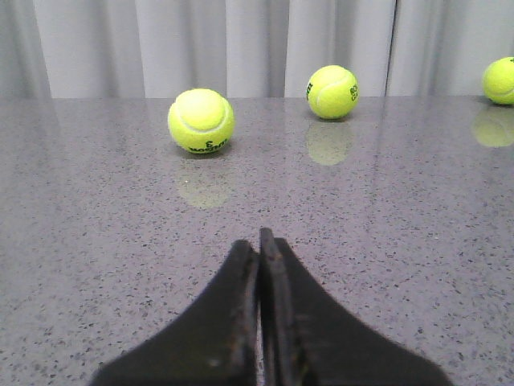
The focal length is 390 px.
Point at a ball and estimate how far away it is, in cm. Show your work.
Position in the image: (201, 116)
Edge pixels: (168, 121), (234, 121)
Size in the image = 234 − 168 = 66 px
Actual size ≈ 6.6 cm
Distance = focal length × actual size / size in the image = 390 × 6.6 / 66 = 39.0 cm
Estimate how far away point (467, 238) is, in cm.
26.9
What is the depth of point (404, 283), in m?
0.229
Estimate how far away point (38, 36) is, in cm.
62.3
